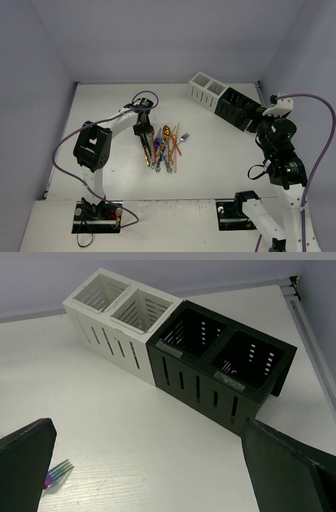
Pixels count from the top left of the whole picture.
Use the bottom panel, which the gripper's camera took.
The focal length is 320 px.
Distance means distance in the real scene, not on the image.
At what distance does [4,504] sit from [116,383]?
50.3 centimetres

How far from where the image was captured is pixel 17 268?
64.1cm

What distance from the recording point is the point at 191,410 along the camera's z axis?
552 mm

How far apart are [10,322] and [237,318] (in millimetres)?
517

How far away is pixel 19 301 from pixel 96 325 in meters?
0.31

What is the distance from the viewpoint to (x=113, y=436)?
1.760ft

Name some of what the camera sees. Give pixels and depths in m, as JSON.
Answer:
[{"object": "iridescent fork", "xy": [59, 470], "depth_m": 0.505}, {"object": "white caddy", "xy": [116, 319], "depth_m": 0.504}, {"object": "black caddy", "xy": [212, 363], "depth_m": 0.448}]

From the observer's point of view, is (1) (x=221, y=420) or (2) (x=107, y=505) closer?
(2) (x=107, y=505)

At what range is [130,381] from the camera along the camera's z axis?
596 millimetres

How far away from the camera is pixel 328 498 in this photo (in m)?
0.08

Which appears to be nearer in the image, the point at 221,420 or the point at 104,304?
the point at 221,420

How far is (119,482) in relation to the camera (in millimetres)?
493

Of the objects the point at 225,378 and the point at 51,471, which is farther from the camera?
the point at 51,471

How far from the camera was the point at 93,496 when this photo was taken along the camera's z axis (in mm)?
485

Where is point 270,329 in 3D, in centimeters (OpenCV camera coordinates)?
(20.1, -11.1, 63.3)

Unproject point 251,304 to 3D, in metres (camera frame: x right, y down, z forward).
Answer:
(0.176, -0.173, 0.675)

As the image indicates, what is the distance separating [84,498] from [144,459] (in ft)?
0.36

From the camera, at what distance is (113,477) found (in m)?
0.50
